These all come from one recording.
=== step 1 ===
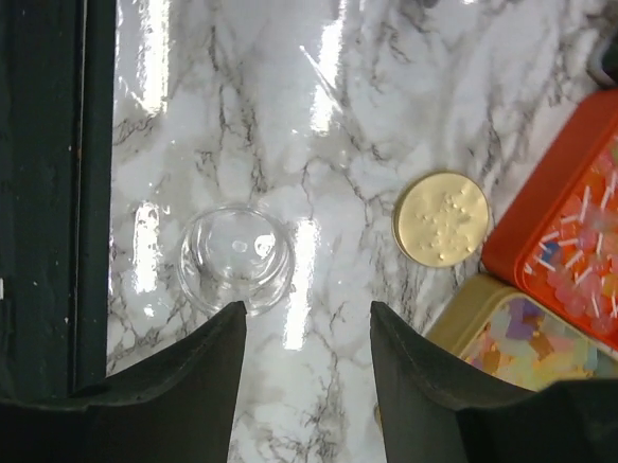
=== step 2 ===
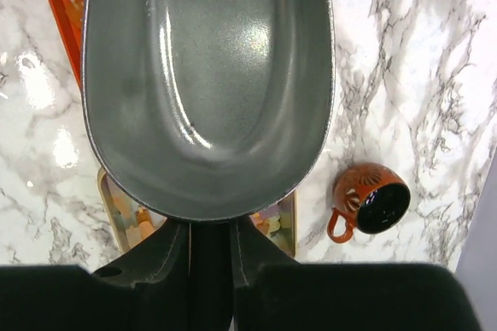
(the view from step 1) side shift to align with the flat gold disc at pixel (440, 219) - right 4.2 in
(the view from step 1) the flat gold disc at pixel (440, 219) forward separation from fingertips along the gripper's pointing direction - 6.7 in
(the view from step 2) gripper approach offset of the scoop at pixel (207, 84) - 1.1 in
